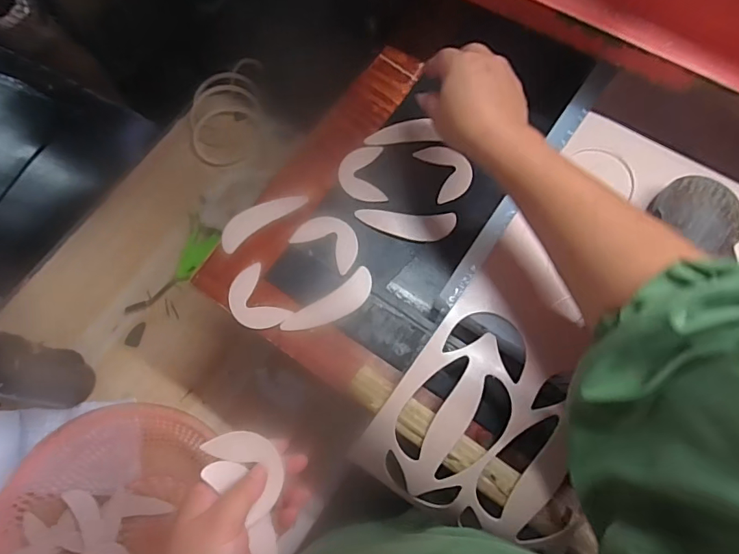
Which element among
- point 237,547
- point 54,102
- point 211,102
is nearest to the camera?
point 237,547

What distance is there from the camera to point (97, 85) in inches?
56.84

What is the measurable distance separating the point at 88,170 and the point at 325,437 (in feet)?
3.146

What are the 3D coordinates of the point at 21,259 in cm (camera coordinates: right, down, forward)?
(-79.8, -4.0, 99.3)

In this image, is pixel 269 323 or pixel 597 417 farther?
pixel 269 323

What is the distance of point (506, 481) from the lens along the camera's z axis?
15.37 inches

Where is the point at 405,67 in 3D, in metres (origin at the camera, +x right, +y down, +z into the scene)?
(0.041, -0.255, 0.587)

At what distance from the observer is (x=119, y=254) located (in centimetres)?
74.4

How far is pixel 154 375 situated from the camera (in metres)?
0.683

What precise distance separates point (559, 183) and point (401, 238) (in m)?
0.177

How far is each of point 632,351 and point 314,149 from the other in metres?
0.377

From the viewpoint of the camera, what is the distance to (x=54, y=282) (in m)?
0.721

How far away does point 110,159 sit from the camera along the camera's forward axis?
45.82 inches

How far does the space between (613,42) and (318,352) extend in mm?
397

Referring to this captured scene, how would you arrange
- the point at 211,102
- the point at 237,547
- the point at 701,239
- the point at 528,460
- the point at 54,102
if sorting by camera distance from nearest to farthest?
the point at 237,547, the point at 528,460, the point at 701,239, the point at 211,102, the point at 54,102

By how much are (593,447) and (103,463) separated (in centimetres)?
59.7

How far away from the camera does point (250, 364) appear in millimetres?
700

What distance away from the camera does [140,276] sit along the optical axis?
73.6 centimetres

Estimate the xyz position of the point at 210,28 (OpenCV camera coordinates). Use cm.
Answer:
(-42.0, -64.7, 121.5)

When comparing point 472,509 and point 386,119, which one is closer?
point 472,509

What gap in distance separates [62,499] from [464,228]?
2.066ft

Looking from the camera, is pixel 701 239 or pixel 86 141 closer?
pixel 701 239

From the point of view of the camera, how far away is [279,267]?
47.5cm
